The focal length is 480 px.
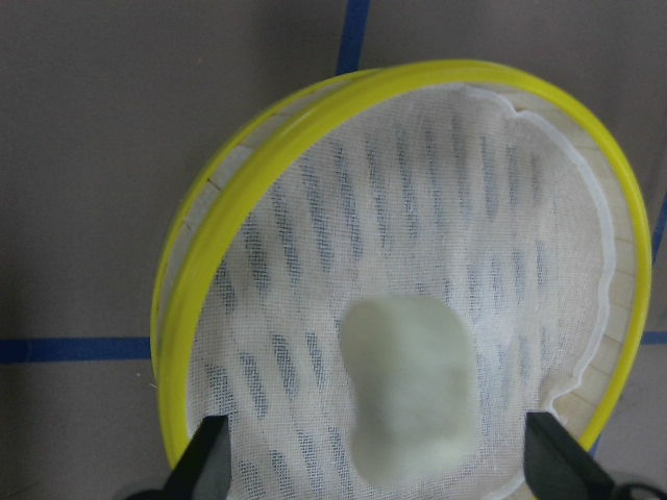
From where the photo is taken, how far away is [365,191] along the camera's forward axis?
19.4cm

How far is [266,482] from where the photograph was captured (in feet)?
0.662

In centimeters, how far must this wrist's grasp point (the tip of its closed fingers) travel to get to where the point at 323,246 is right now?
7.0

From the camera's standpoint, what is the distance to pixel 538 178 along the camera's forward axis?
0.729 feet

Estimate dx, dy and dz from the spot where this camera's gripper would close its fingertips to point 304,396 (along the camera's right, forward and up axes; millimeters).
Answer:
(-26, 45, -4)

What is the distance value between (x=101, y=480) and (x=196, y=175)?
140mm

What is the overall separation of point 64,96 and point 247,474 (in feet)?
0.525

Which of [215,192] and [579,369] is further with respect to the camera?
[579,369]

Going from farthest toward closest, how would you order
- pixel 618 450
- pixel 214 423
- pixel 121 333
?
pixel 618 450 → pixel 121 333 → pixel 214 423

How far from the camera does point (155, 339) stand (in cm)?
16.8

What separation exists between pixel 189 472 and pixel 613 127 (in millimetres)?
284

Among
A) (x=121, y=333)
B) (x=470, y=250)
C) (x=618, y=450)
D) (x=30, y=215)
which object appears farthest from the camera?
(x=618, y=450)

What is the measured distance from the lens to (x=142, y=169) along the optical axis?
18.6 centimetres

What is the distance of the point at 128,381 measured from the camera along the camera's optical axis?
0.204 metres

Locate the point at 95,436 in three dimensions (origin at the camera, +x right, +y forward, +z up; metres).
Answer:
(-0.103, 0.204, -0.080)

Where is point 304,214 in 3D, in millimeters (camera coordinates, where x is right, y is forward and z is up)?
(-13, 185, 13)

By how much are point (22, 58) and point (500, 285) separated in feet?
0.713

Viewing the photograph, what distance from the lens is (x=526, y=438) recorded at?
14.4 cm

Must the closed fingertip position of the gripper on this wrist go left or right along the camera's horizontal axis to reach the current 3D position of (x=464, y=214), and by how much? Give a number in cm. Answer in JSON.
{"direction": "right", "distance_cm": 4.5}

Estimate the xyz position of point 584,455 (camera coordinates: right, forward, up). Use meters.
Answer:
(0.060, 0.118, -0.051)

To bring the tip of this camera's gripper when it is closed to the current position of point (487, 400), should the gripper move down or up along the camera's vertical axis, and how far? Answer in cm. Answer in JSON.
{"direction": "down", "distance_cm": 2.1}

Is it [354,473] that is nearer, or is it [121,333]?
[121,333]

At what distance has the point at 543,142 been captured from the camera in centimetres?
21.2

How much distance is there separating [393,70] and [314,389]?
131mm

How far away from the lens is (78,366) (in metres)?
0.195

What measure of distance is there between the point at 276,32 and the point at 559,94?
4.46 inches
